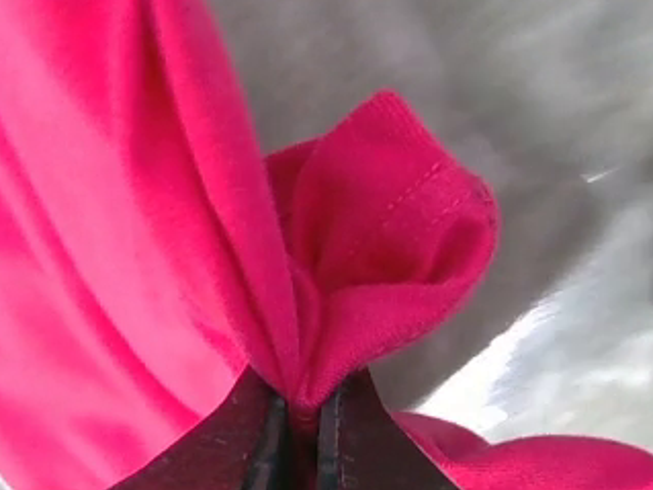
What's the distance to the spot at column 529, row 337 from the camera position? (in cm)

26.2 cm

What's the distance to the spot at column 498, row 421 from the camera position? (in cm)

27.8 cm

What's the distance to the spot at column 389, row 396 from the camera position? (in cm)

27.9 cm

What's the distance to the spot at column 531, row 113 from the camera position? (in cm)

23.1 cm

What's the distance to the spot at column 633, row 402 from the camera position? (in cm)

26.8 cm

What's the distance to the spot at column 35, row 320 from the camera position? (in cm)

22.9 cm

